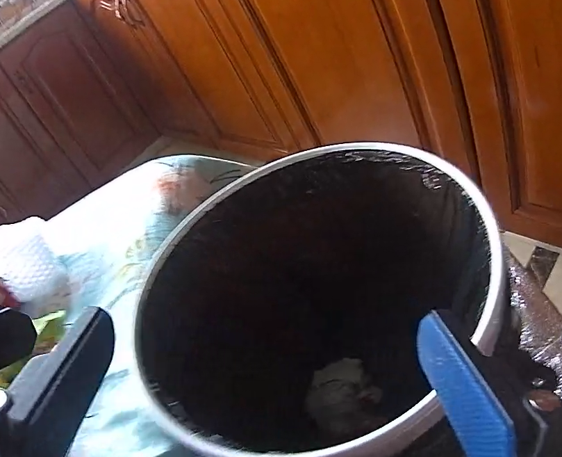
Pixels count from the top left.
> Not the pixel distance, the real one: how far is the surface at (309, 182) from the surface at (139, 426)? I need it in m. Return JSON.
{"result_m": 0.190}
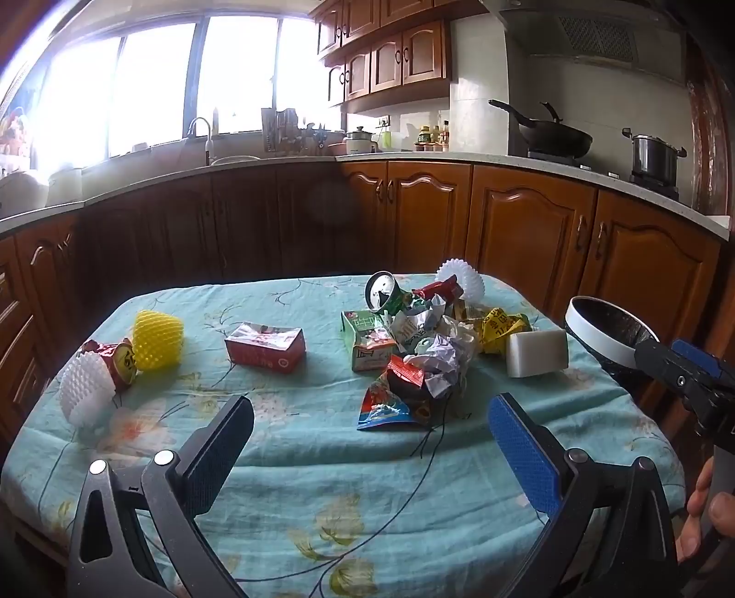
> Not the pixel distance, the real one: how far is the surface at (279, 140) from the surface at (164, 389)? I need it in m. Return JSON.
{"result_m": 1.762}
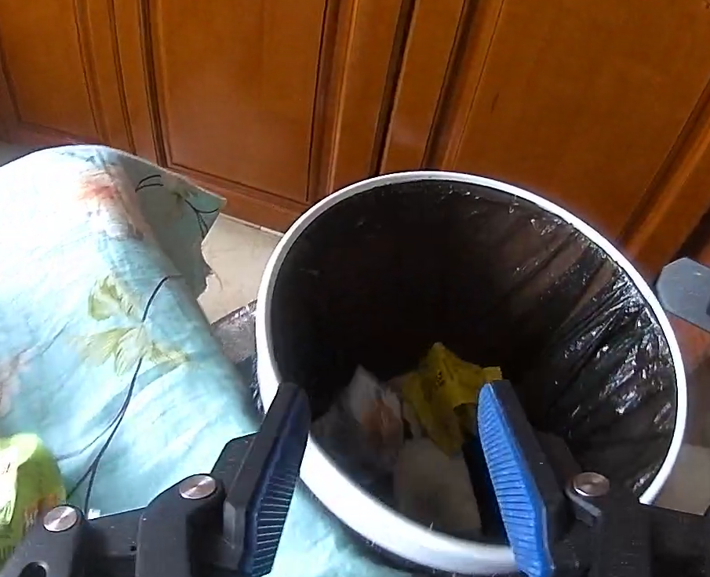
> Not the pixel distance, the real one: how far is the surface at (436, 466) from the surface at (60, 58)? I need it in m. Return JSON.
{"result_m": 0.878}
